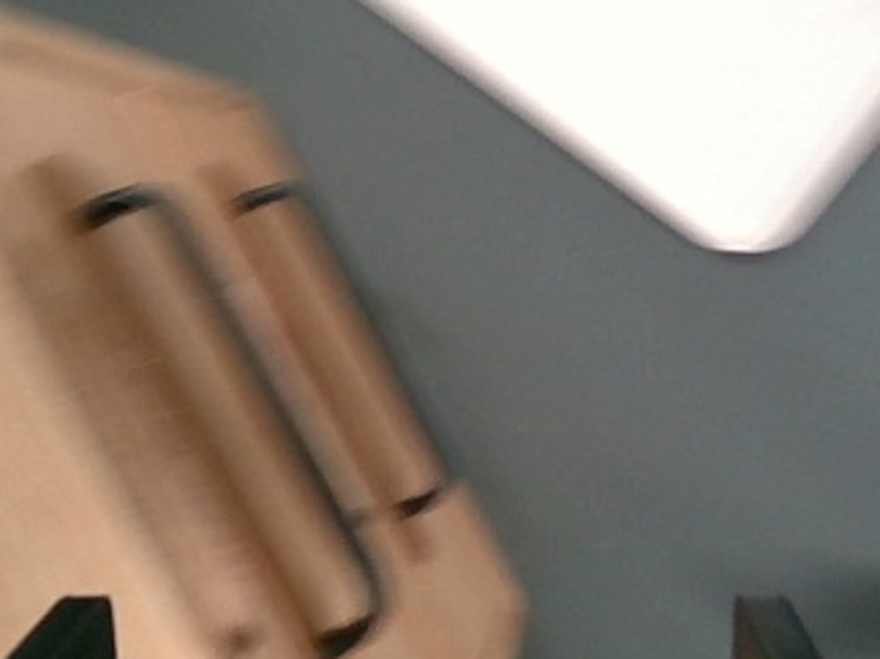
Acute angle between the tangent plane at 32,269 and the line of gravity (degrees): 1
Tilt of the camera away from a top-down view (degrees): 13
